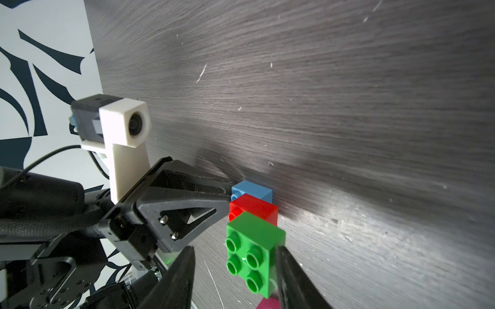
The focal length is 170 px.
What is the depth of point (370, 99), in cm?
9.3
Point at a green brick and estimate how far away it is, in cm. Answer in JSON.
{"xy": [253, 239], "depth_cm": 9.9}
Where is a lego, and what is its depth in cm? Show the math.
Pixel: (238, 207)
Opposite edges: (230, 206), (278, 211)
Span in pixels = √((278 − 230)² + (211 − 206)²) = 48 px
True span ≈ 3.7 cm
Distance from the camera = focal length × true span ÷ span in pixels = 170 × 3.7 ÷ 48 = 13.1 cm
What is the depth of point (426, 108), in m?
0.08
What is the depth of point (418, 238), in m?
0.09
